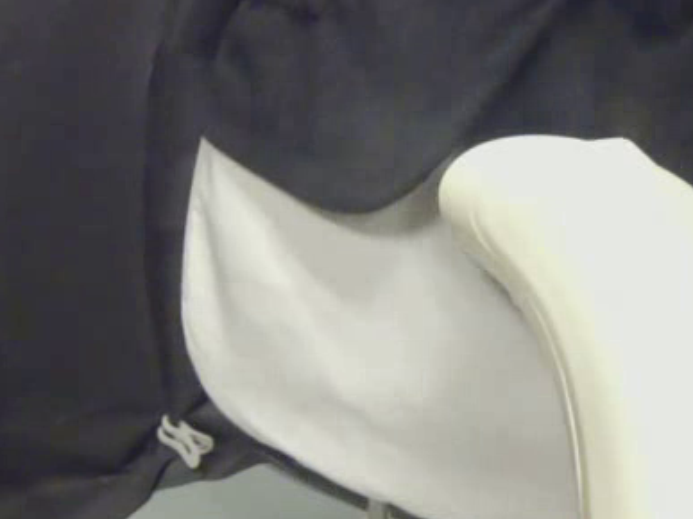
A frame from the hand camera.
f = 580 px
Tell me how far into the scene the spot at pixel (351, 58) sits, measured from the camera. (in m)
Approx. 0.236 m
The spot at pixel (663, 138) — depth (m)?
Approx. 0.179 m
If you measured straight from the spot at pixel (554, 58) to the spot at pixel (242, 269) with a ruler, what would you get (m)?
Approx. 0.189 m
